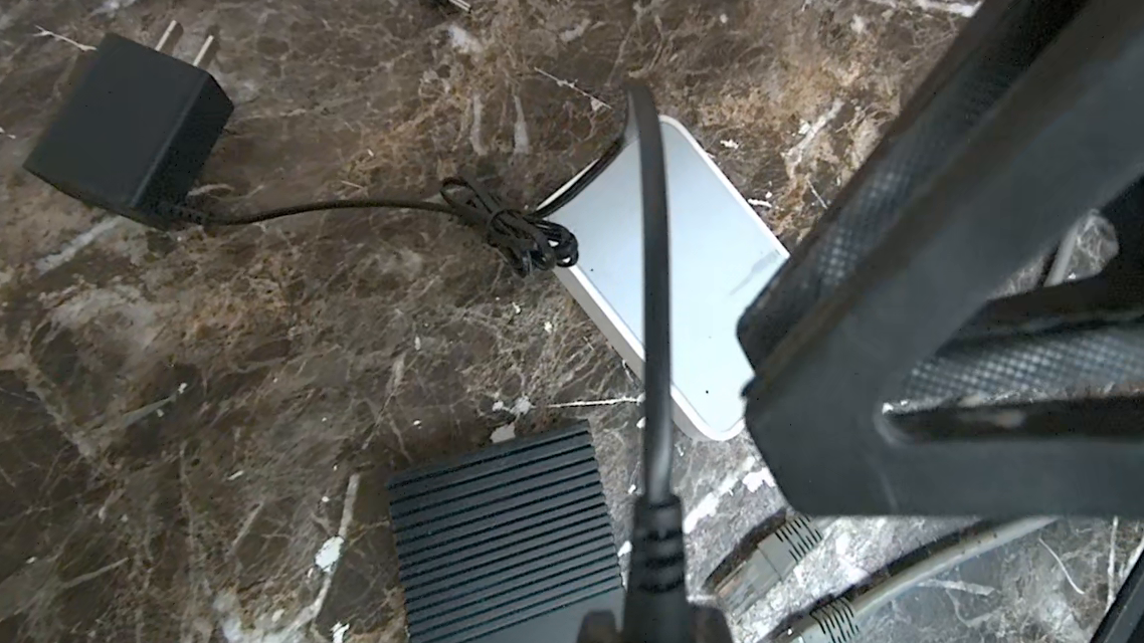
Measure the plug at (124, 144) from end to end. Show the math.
True span ≈ 5.1 cm
Endpoints: (93, 205), (171, 53)
Span in pixels = √((171 − 93)² + (205 − 53)²) = 171 px
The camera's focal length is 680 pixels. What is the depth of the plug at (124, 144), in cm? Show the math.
Depth = focal length × true span ÷ span in pixels = 680 × 5.1 ÷ 171 = 20.3 cm
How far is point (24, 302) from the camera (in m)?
0.22
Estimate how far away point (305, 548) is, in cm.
22.0
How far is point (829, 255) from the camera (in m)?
0.10
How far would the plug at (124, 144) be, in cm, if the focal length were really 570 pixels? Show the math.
Depth = focal length × true span ÷ span in pixels = 570 × 5.1 ÷ 171 = 17.0 cm
